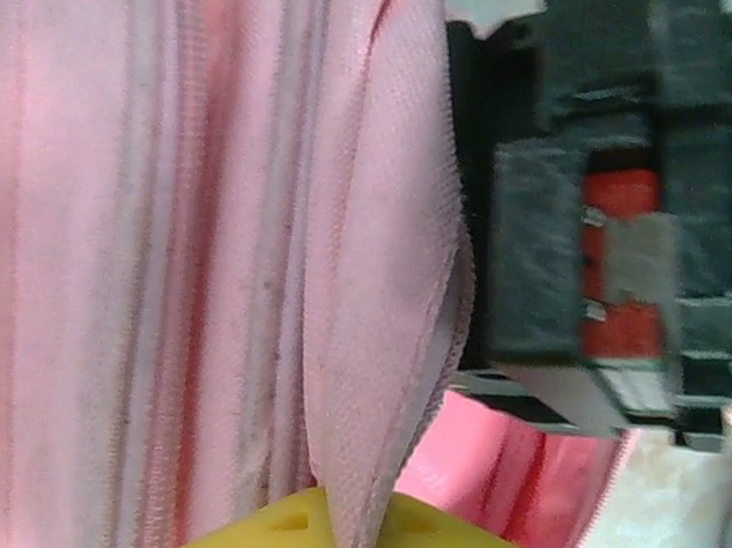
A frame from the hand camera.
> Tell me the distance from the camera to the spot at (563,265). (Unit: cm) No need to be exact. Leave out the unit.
6
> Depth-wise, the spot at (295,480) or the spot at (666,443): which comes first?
spot at (295,480)
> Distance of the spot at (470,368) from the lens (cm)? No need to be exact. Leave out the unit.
8
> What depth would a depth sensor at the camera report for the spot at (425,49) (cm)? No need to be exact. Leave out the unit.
8
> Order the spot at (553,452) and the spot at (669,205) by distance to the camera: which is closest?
spot at (669,205)
